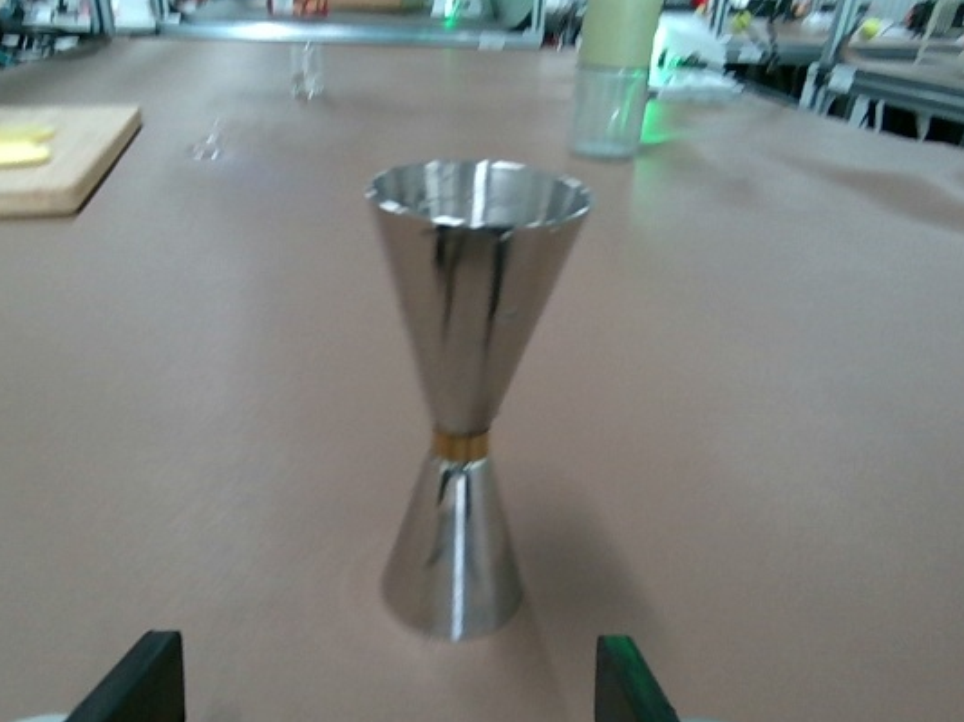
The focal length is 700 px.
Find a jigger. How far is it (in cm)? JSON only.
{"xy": [469, 418], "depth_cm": 16.8}
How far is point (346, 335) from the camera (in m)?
0.337
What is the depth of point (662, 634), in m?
0.188
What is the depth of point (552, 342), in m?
0.337
